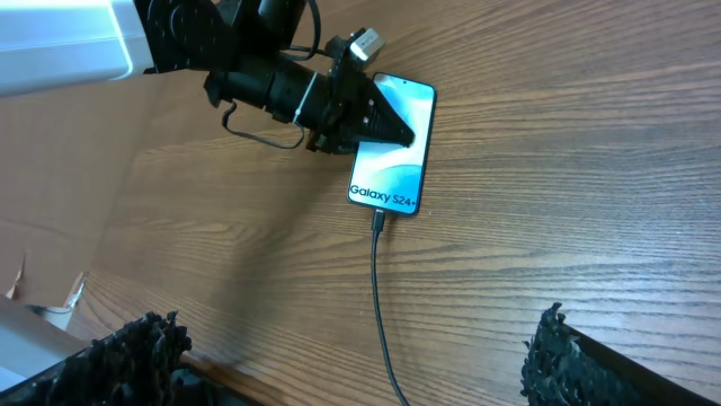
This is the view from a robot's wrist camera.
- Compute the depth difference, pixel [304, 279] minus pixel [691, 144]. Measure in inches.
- about 6.7 in
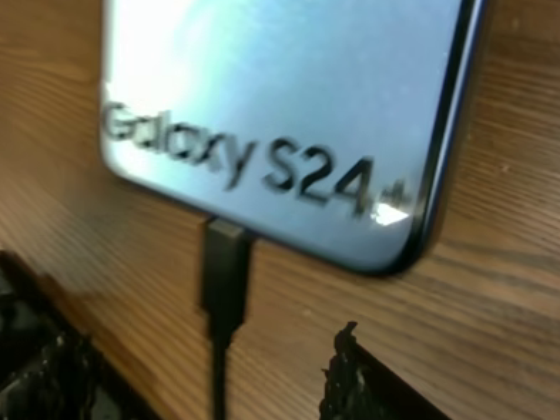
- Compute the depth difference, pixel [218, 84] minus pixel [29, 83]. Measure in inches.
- about -14.4 in
